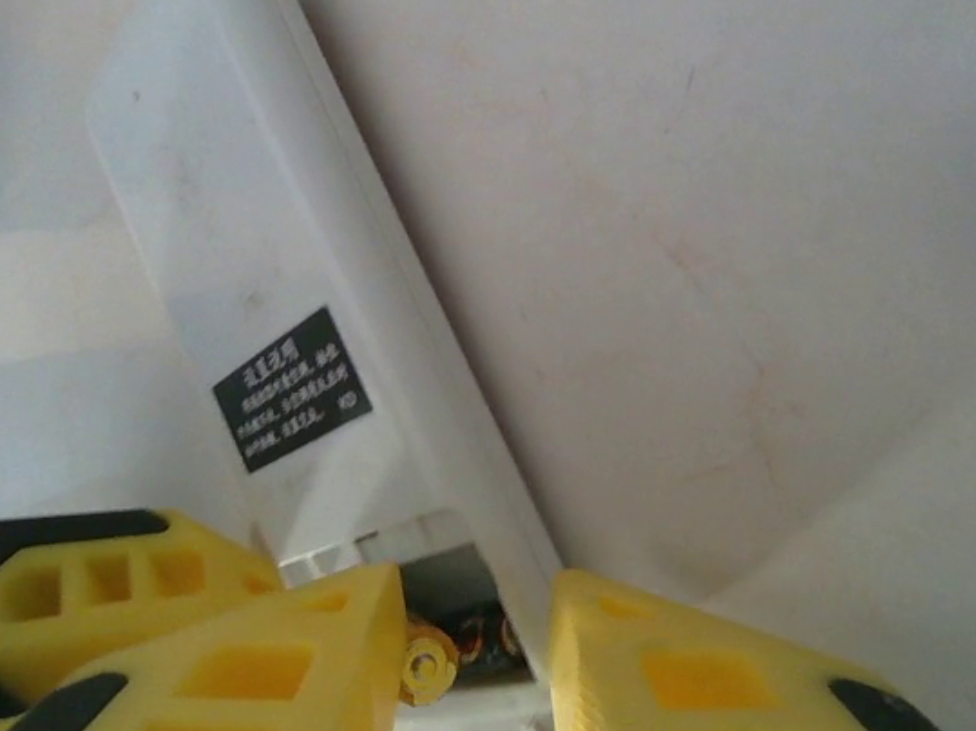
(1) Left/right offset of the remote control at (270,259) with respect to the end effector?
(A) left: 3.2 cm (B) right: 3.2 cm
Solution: A
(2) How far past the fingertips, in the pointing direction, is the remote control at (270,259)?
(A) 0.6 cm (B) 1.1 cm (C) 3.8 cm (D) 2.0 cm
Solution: C
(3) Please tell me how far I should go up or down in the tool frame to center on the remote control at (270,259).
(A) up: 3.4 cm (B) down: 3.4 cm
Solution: A
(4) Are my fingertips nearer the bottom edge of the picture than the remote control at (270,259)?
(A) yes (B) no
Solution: A
